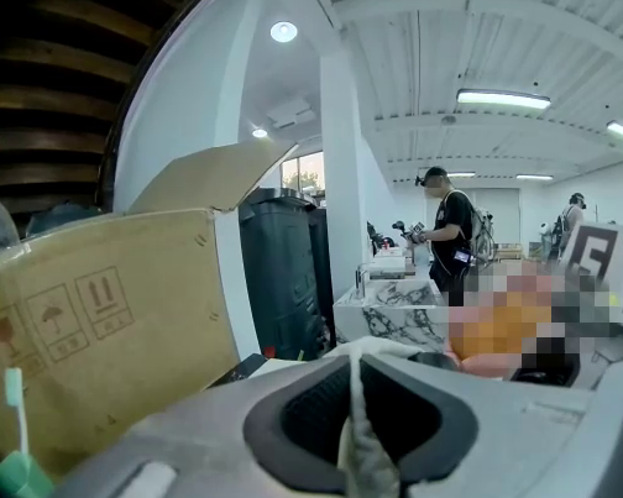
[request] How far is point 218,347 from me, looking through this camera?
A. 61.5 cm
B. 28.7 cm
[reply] B
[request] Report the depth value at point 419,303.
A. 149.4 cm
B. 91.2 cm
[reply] B
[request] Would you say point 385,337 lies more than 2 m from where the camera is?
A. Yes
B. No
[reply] B
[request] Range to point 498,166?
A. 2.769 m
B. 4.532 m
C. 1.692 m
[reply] A
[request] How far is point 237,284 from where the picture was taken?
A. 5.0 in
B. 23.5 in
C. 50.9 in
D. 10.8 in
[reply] B
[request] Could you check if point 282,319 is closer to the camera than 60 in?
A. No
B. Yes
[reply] B
